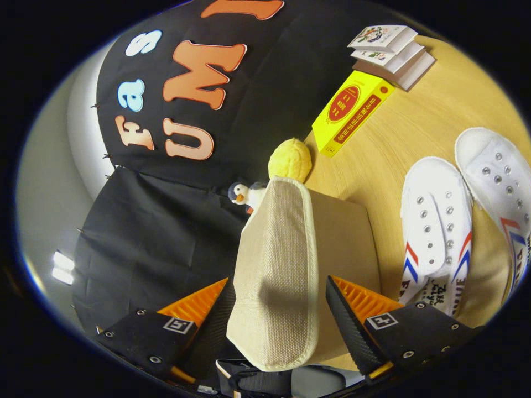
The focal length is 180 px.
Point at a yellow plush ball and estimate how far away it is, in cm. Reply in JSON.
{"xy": [290, 159], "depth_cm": 50.9}
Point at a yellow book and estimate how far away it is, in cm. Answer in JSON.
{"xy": [364, 92], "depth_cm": 30.2}
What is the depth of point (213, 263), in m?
1.062
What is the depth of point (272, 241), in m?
0.179
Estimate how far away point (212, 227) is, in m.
1.177
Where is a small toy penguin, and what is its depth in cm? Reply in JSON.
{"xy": [243, 195], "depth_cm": 74.6}
